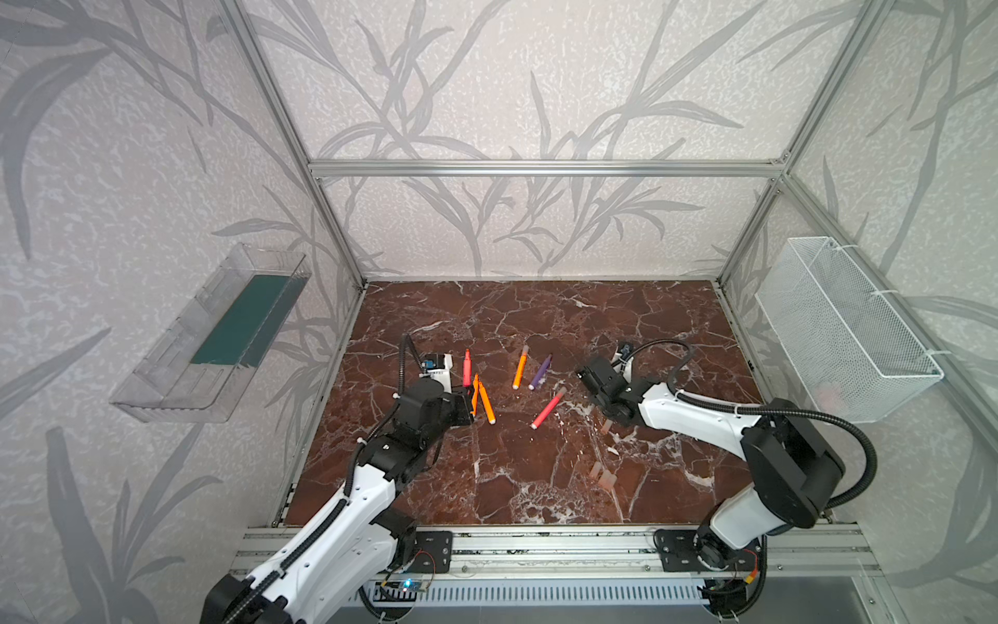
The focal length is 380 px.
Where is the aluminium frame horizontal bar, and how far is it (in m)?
(316, 167), 0.955 m
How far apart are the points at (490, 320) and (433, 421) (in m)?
0.534
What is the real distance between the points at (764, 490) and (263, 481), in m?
0.947
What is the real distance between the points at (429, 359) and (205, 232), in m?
0.458
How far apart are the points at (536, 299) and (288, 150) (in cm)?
74.2
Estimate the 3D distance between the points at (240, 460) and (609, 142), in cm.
107.5
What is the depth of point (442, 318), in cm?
114.3
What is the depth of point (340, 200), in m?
1.053
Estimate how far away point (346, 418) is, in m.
0.938
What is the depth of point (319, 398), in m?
1.028
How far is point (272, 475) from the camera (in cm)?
86.2
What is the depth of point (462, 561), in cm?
74.6
